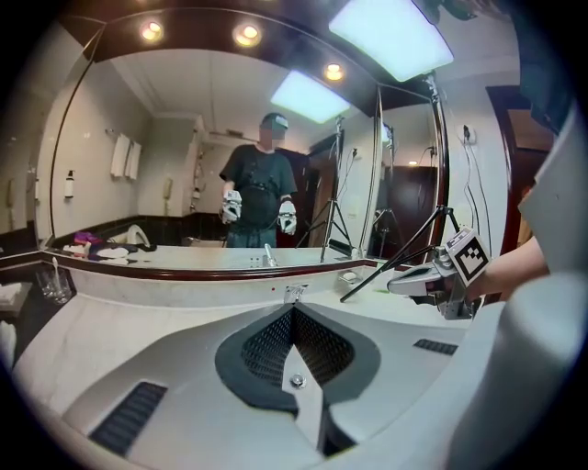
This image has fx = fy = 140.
Need the closer of the surface at (x=415, y=201) and the faucet at (x=294, y=293) to the camera.
Answer: the faucet at (x=294, y=293)
Give me the direct distance from the faucet at (x=294, y=293) to the surface at (x=346, y=266). Measure in centimetres.
Answer: They're about 31.2 centimeters apart.
Measured from the camera, is the surface at (x=346, y=266) farther than the surface at (x=248, y=258)? True or false?
Answer: false
Could you estimate how far the surface at (x=239, y=130) is from the camera? Measure in centimetres.
Answer: Maybe 160.6 centimeters.
